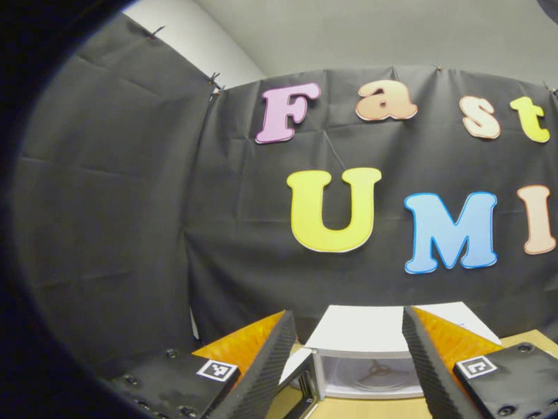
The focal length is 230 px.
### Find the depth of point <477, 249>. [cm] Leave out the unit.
53.3

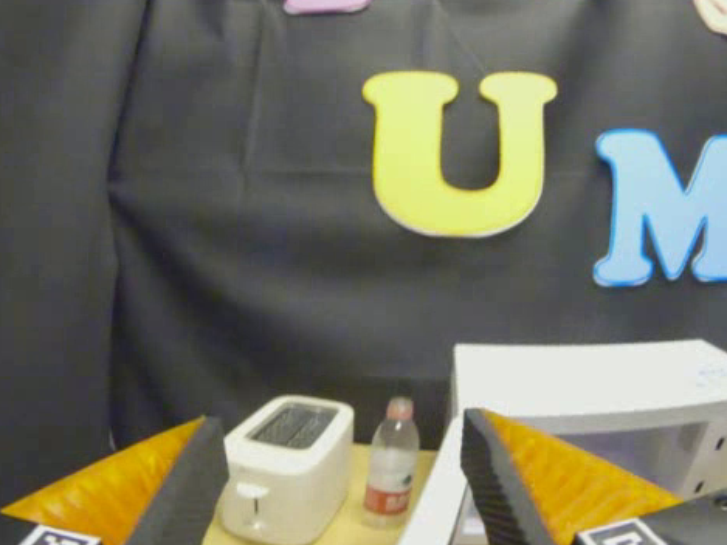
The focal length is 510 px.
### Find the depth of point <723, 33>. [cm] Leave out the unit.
71.1

